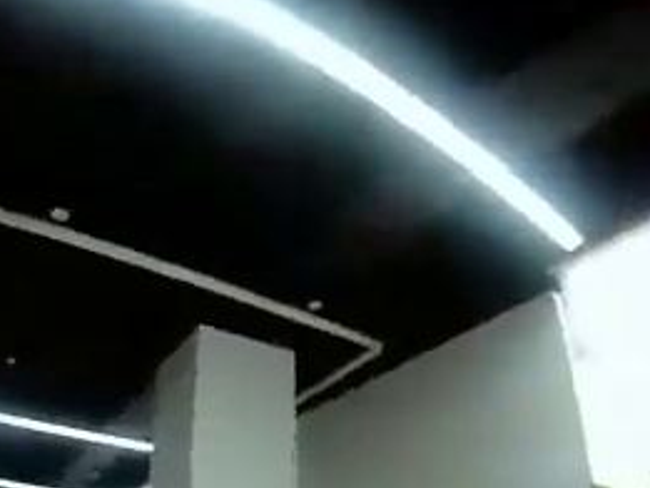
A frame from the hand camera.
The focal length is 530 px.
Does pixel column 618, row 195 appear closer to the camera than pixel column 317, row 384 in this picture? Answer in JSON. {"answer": true}
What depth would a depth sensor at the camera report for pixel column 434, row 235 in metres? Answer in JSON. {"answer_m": 3.09}
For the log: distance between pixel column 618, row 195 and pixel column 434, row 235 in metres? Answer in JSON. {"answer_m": 1.12}
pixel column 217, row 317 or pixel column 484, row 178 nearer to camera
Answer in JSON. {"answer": "pixel column 484, row 178"}
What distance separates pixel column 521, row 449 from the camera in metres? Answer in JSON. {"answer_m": 2.62}
